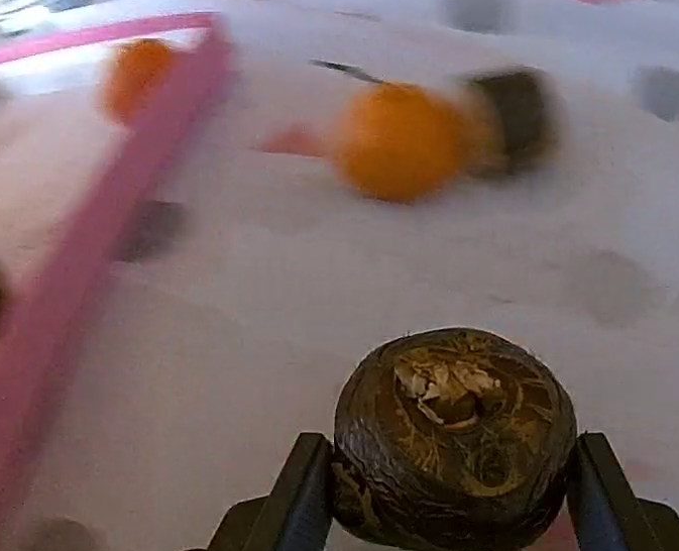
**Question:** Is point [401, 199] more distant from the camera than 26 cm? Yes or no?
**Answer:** no

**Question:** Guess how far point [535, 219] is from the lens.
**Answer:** 19.4 cm

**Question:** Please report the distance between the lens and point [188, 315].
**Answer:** 18.8 cm

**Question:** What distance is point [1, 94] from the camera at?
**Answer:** 31.5 cm

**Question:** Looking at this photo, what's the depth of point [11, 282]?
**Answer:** 21.0 cm

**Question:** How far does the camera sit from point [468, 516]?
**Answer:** 9.5 cm

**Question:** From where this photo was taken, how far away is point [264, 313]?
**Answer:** 18.4 cm

